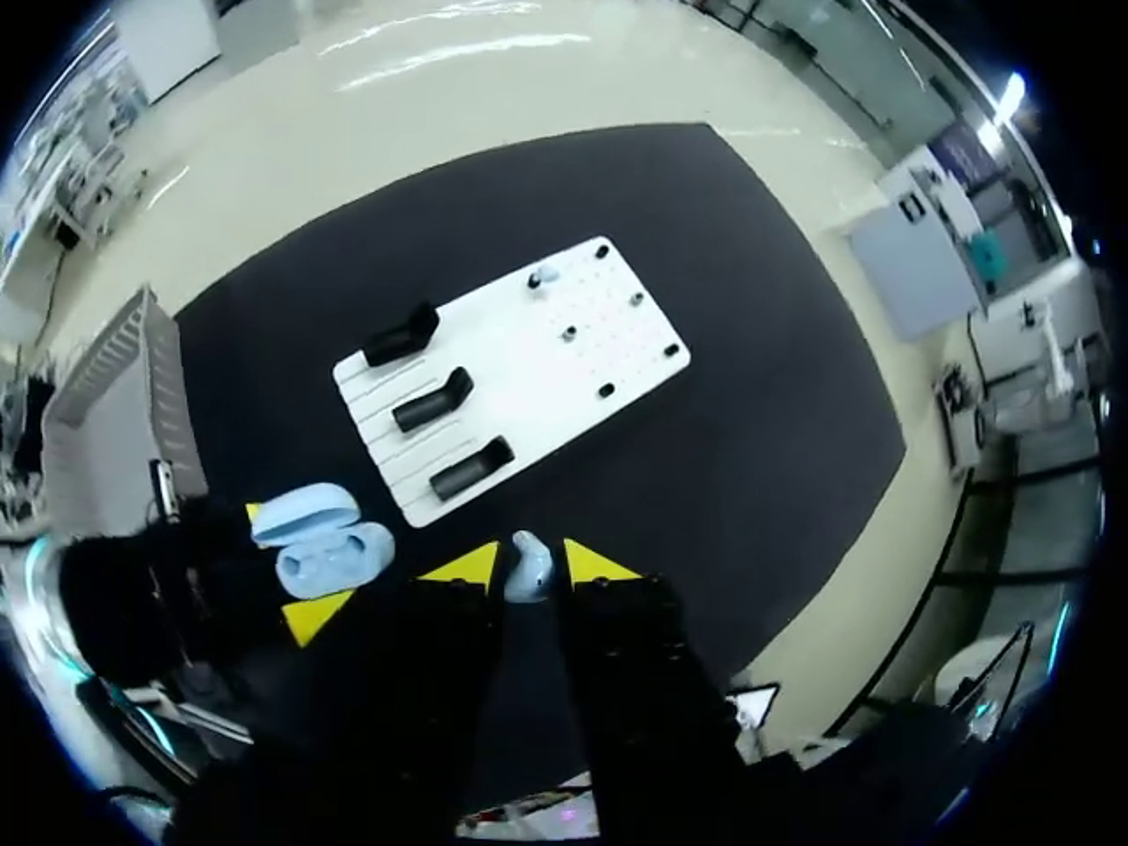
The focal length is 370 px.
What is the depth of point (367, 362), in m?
0.273
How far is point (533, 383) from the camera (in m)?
0.314
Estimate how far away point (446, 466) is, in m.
0.288
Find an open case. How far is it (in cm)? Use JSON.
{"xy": [326, 545], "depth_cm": 11.8}
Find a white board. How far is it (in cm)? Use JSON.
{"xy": [582, 363], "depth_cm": 32.5}
